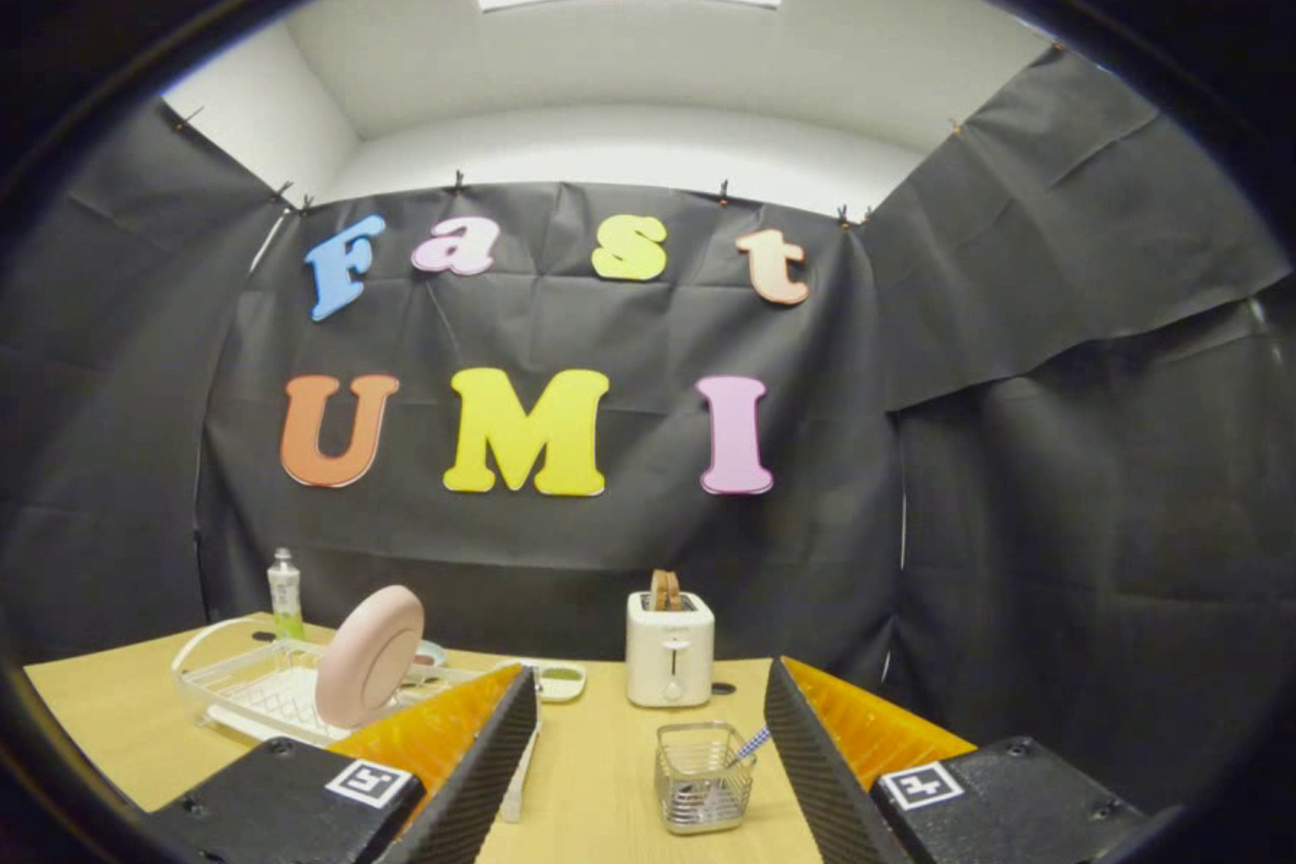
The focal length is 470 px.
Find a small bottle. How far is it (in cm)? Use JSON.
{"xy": [282, 594], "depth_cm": 57.7}
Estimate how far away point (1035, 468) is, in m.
0.630
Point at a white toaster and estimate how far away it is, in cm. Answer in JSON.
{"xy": [671, 648], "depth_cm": 61.4}
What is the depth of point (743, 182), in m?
1.154
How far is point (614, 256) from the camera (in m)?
1.062
